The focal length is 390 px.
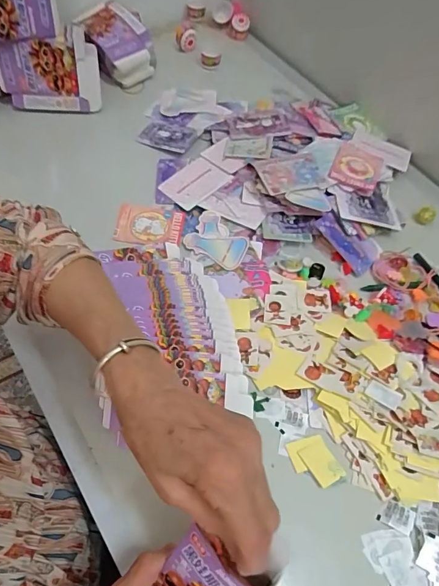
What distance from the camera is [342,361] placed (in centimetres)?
42.6

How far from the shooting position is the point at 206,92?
0.707 meters

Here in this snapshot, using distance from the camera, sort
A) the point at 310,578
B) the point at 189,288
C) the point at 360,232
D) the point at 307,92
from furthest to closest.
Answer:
1. the point at 307,92
2. the point at 360,232
3. the point at 189,288
4. the point at 310,578

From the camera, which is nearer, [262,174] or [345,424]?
[345,424]

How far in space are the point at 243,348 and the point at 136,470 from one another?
0.588 feet

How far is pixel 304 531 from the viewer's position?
332 millimetres

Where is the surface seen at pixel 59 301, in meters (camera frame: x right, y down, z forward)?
(-0.122, 0.010, 0.281)

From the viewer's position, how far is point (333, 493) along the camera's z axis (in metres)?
0.354

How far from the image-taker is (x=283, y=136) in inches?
25.31

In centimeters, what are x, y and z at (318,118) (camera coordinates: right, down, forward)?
(14.4, -25.2, 69.8)

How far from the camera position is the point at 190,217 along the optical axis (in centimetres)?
54.7

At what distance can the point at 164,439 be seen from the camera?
19.4cm

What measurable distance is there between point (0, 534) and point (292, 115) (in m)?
0.678

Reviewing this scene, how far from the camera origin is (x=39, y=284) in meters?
0.286

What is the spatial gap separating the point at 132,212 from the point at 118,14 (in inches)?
14.95

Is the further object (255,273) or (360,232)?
(360,232)

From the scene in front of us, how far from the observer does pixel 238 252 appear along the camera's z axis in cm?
51.4

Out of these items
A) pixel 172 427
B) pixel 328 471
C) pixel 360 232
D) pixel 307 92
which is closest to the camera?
pixel 172 427

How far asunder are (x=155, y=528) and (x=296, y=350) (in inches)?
9.50

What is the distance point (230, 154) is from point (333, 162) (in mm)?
140

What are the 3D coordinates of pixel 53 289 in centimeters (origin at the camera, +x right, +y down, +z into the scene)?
(-12.6, 0.0, 28.2)

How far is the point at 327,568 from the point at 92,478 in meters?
0.231
